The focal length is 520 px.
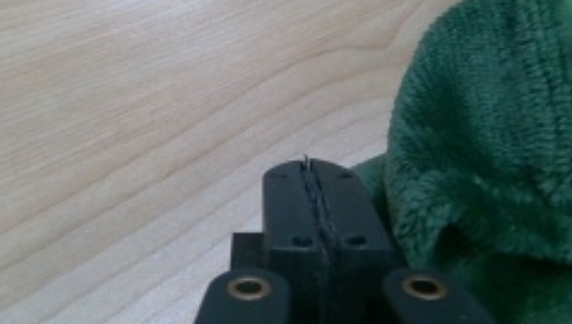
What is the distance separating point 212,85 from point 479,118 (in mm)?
108

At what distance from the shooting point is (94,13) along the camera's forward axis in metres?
0.20

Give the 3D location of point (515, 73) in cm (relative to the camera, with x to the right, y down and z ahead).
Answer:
(4.6, -1.8, 10.9)

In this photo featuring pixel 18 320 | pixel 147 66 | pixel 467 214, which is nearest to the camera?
pixel 467 214

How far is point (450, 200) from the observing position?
0.09 m

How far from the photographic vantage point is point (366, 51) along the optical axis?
0.22m

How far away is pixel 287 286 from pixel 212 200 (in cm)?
9.9

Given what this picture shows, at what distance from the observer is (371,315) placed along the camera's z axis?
3.08 inches

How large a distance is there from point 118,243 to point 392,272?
102 mm

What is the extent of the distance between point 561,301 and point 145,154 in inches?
5.04

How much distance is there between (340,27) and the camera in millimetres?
221

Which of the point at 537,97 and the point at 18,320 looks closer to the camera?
the point at 537,97

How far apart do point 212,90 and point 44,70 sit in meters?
0.06

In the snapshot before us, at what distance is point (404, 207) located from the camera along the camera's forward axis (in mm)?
90

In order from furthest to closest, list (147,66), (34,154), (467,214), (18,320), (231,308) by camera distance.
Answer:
(147,66), (34,154), (18,320), (467,214), (231,308)

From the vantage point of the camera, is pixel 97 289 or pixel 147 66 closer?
pixel 97 289

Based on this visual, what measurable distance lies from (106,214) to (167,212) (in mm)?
18

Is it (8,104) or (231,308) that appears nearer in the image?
(231,308)

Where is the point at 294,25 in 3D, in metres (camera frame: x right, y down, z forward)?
(0.003, -0.056, 0.217)

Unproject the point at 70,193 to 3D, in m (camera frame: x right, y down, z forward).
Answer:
(-0.068, 0.010, 0.160)

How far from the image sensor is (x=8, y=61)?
0.18 metres

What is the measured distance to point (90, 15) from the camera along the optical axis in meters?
0.20

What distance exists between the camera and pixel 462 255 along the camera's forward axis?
0.305ft
